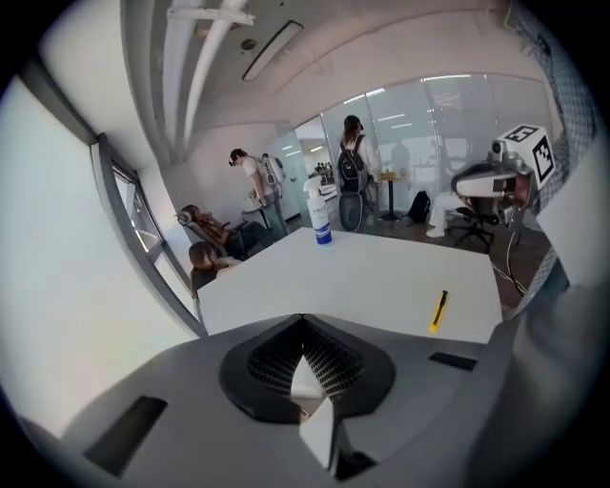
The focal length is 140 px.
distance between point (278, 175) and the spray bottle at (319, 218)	1.720 meters
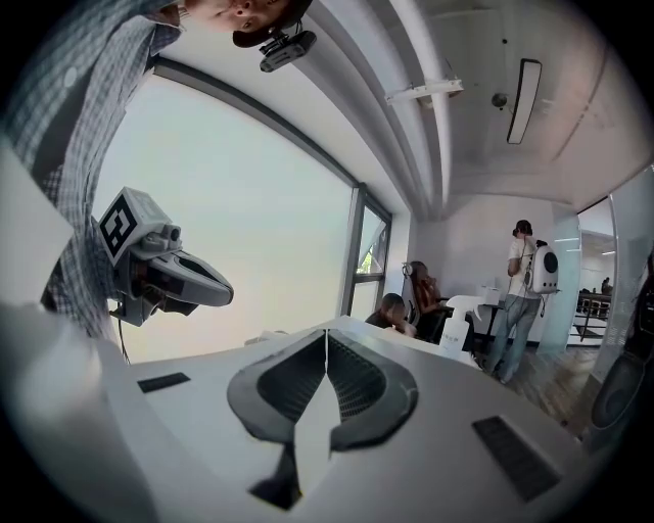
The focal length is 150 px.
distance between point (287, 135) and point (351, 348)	1.096 meters
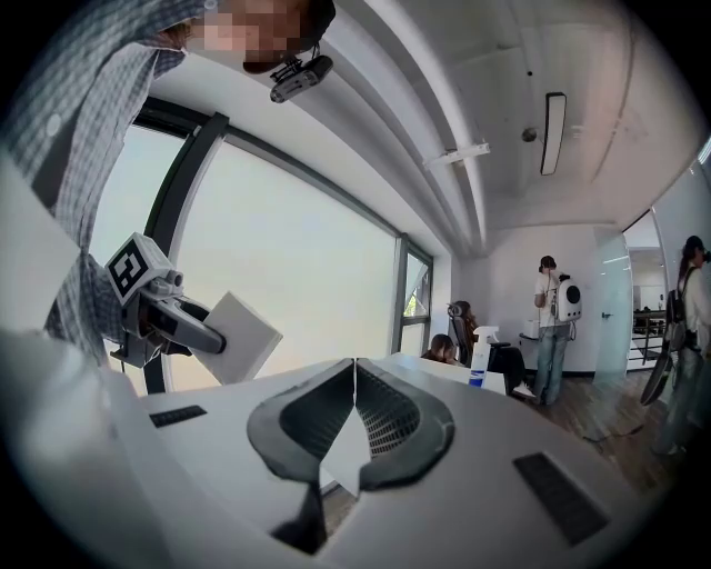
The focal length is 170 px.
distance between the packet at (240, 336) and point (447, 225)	2.139 meters
